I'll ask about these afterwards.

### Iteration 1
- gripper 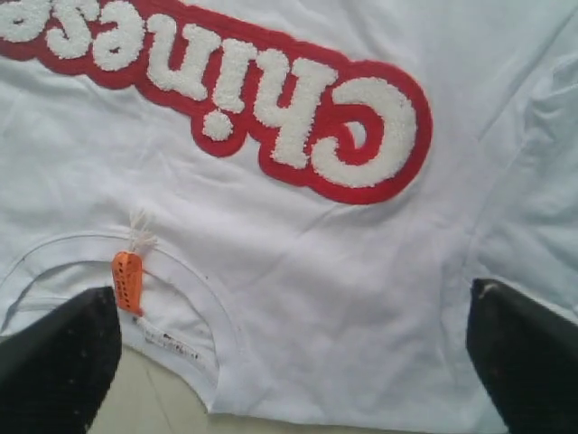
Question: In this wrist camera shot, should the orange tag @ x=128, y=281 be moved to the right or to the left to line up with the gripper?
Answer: right


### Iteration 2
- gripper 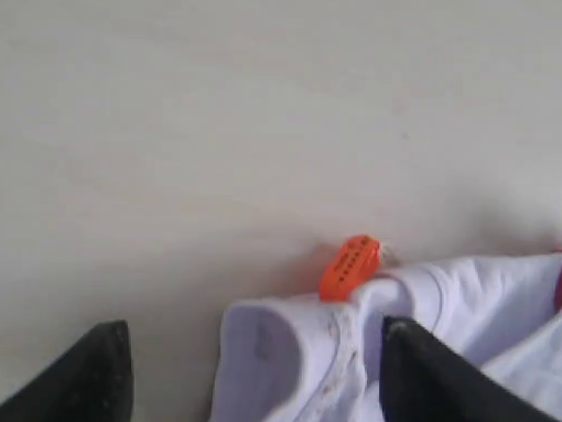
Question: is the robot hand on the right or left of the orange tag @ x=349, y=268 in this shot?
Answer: left

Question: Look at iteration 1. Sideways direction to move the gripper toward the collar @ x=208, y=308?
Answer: left

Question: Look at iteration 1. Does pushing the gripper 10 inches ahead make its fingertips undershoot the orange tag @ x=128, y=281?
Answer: no

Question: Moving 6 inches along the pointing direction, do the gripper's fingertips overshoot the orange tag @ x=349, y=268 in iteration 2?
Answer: yes

